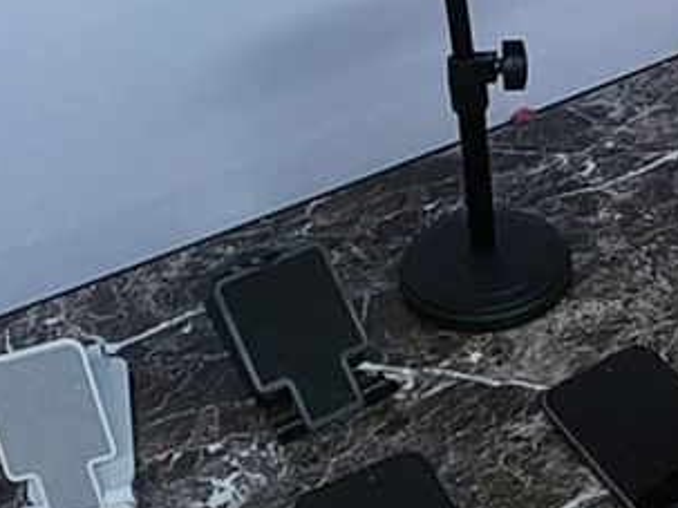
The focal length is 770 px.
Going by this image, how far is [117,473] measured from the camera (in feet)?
1.304

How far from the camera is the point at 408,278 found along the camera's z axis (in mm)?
486

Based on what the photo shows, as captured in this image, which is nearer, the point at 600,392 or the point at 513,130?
the point at 600,392

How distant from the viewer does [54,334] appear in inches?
20.96

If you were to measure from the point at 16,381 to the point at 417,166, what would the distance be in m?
0.365

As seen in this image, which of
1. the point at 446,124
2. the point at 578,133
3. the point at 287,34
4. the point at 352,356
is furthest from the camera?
the point at 446,124

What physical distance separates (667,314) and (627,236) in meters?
0.083

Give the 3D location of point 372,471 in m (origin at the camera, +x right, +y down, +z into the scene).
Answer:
(0.017, 0.109, 0.377)

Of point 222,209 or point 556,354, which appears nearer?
point 556,354

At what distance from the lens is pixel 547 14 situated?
65.1 centimetres

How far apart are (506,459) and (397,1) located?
0.379 meters

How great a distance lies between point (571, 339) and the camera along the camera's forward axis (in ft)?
1.421

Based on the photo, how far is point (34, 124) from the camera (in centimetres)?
53.2

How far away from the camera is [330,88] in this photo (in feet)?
1.997

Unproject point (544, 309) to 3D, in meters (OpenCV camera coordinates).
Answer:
(0.123, 0.035, 0.451)

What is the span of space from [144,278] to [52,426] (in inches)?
7.91

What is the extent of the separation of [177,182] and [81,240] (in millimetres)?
91

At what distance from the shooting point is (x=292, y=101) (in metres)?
0.603

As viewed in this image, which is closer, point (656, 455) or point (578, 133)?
point (656, 455)

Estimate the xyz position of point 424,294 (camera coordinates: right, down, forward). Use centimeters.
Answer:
(5.2, 2.5, 47.0)

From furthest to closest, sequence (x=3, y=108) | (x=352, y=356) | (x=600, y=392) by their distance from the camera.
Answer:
(x=3, y=108)
(x=352, y=356)
(x=600, y=392)

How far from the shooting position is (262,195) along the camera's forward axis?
2.079ft

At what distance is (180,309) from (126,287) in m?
0.062
